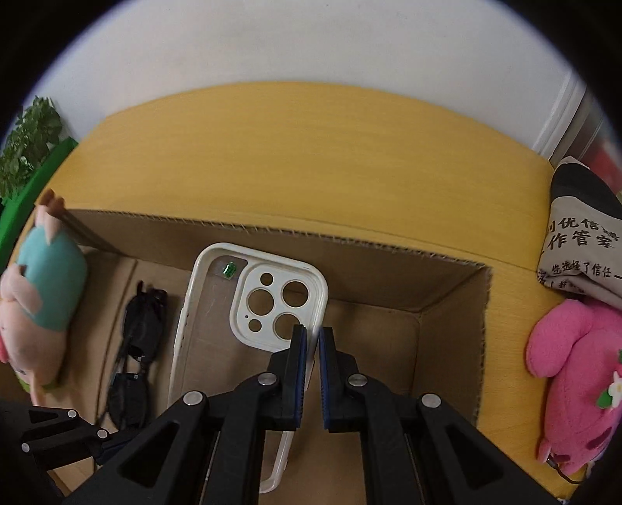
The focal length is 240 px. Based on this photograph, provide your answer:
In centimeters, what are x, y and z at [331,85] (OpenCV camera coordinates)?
(4.0, -38.9, 39.7)

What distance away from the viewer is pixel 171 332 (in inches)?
6.56

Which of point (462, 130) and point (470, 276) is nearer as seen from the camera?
point (470, 276)

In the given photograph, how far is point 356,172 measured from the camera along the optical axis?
0.849 feet

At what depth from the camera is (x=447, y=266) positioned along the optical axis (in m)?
0.114

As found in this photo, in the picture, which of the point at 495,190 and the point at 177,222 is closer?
the point at 177,222

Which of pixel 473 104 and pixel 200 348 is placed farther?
pixel 473 104

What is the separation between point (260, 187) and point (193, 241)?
12.7cm

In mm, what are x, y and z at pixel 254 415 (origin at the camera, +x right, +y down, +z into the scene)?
(-16, 41, 57)

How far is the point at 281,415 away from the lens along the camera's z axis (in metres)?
0.062

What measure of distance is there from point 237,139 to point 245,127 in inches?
1.29

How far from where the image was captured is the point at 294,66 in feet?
1.242

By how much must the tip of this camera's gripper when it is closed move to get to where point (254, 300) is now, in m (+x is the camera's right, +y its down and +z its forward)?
(-0.039, -0.016, 0.020)

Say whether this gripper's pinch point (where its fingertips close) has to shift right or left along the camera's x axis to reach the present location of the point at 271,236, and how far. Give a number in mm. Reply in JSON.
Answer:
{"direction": "left", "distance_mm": 23}

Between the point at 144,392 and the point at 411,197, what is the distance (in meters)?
0.320

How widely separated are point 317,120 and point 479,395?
1.242 ft

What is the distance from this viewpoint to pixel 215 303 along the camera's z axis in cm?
15.4

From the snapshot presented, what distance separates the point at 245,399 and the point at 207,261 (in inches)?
3.65

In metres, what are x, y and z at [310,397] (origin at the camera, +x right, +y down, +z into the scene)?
(-0.002, 0.089, 0.149)

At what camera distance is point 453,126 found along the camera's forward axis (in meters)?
0.341

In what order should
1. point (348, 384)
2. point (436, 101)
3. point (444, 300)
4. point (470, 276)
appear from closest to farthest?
point (348, 384) → point (470, 276) → point (444, 300) → point (436, 101)

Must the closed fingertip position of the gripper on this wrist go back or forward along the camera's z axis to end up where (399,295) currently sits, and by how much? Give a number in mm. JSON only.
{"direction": "forward", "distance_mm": 25}

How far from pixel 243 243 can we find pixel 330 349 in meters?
0.078

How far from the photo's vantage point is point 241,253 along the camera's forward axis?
0.133m

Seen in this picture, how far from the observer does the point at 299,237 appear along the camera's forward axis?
0.396 ft

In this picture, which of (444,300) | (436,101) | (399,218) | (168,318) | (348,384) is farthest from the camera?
(436,101)

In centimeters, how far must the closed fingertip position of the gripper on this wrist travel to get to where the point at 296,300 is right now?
3.7
